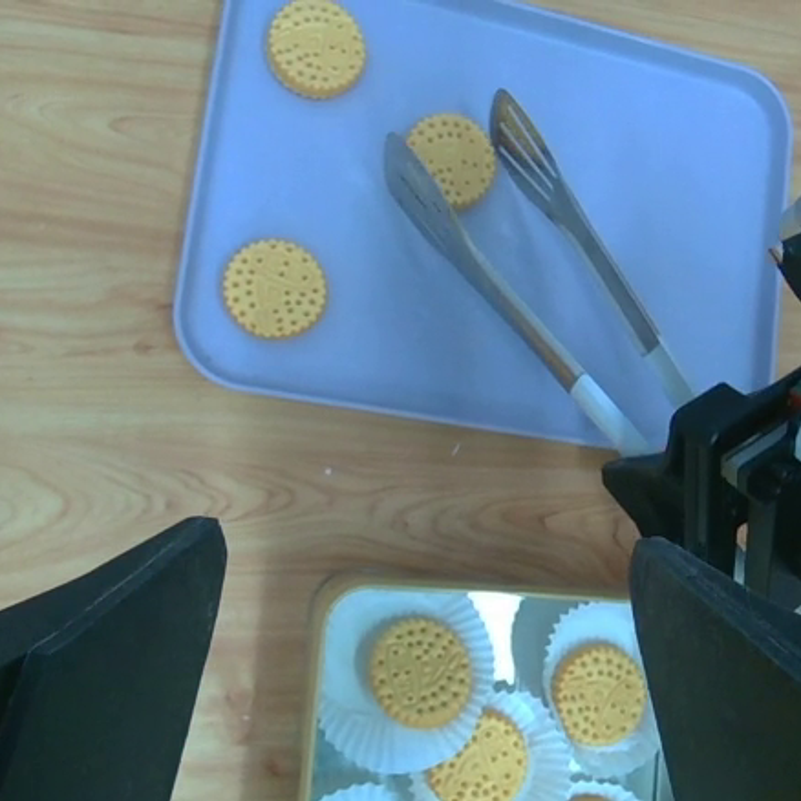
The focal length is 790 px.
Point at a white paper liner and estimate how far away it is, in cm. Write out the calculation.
Location: (388, 748)
Opposite edges: (400, 772), (412, 593)
Apparent size = sqrt((412 - 400)^2 + (772 - 593)^2) = 179 px
True size: about 7.8 cm
Depth = focal length * true size / apparent size = 790 * 7.8 / 179 = 34.4 cm
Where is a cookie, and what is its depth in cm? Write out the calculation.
Location: (448, 138)
Opposite edges: (431, 115), (485, 193)
Apparent size = sqrt((485 - 431)^2 + (193 - 115)^2) = 95 px
True size: about 4.7 cm
Depth = focal length * true size / apparent size = 790 * 4.7 / 95 = 39.1 cm
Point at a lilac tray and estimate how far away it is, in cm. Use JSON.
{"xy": [662, 119], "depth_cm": 43.0}
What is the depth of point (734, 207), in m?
0.436
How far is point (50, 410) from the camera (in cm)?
35.3
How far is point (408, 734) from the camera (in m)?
0.348
